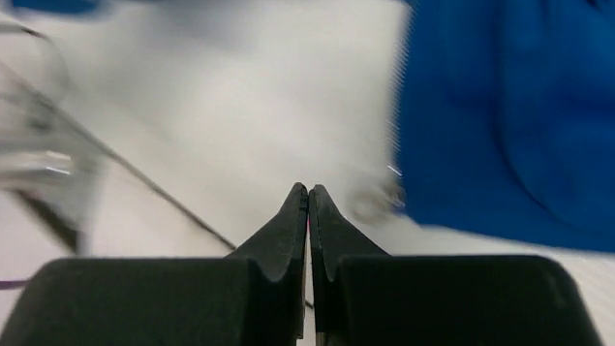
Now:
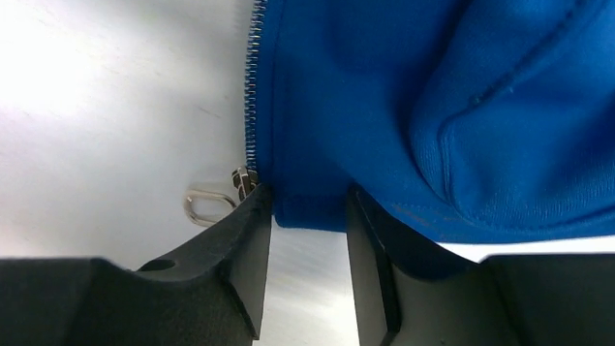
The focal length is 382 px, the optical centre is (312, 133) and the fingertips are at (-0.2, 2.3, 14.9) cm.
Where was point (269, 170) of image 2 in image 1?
[407, 183]
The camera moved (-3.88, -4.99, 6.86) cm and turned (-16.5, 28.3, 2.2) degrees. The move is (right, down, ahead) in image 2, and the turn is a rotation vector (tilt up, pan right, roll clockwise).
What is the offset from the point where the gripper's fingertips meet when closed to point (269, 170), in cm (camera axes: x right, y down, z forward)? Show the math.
Match in image 1: (407, 183)
Lens distortion: small
With the camera's turn undone = (407, 183) rotated by (16.5, -28.3, -2.2) degrees = (213, 70)
Parallax in y = 70 - 170 = -100 px
Pixels from centre = 70 - 133 = -63 px
Depth = (focal length * move down - pixels from centre * move ahead) / parallax = (382 * (-4.99) - (-63) * 6.86) / (-100) = (-1906.18 - (-432.18)) / (-100) = -1474 / (-100) = 14.7 cm
Right of the camera = (x - centre x) * depth / focal length = (269 - 312) * 14.7 / 382 = -1.7 cm
Down from the camera = (y - centre y) * depth / focal length = (170 - 133) * 14.7 / 382 = 1.4 cm
Offset = (right, down, depth) - fingertips = (-1.7, 1.4, 14.7) - (-0.2, 2.3, 14.9) = (-1.5, -0.9, -0.2) cm
Between the fingers? maybe
